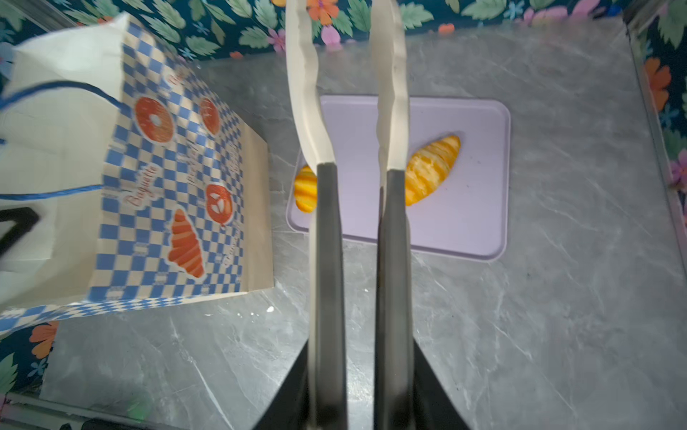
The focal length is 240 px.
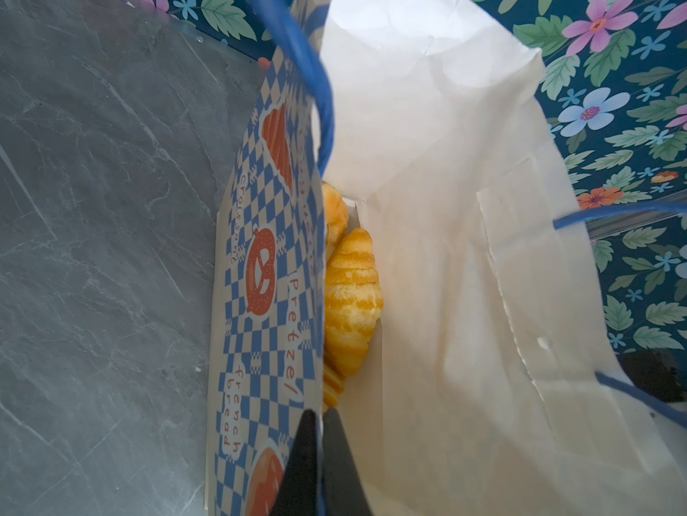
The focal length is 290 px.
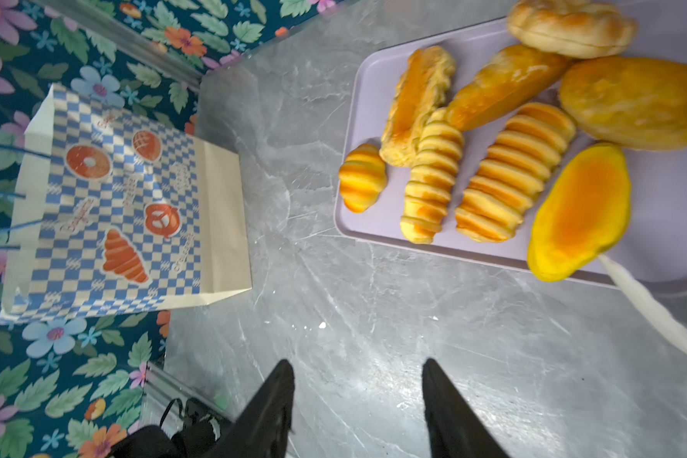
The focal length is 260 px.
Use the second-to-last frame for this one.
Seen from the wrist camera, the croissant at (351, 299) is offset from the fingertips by 2.8 cm right.
